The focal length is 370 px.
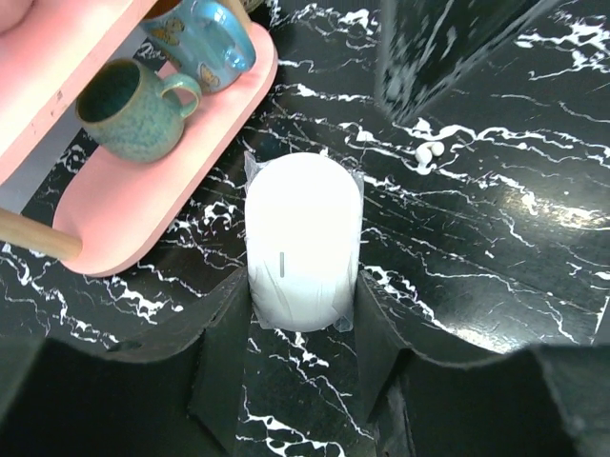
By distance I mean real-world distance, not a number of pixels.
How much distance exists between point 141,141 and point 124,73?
0.08 meters

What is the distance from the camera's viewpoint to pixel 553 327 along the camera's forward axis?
29.3 cm

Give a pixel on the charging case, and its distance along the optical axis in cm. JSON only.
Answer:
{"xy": [303, 228], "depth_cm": 11.7}

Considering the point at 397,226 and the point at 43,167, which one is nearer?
the point at 397,226

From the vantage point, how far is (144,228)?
16.91 inches

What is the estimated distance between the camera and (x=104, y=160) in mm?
495

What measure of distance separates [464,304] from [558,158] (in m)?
0.16

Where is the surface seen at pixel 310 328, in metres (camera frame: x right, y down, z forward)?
(0.001, 0.036, 0.139)

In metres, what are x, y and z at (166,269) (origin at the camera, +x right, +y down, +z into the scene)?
(-0.164, 0.044, 0.433)

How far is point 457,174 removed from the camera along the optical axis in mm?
364

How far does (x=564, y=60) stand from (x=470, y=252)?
22.6 cm

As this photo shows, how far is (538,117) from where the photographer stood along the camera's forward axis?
35.8 cm

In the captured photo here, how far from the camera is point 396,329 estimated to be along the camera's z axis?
8.5 cm

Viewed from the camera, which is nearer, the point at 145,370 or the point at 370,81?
the point at 145,370

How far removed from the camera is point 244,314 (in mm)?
96

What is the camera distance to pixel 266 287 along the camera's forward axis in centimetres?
12.1

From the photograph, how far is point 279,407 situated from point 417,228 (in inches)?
8.32

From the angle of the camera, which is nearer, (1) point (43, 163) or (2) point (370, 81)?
(2) point (370, 81)
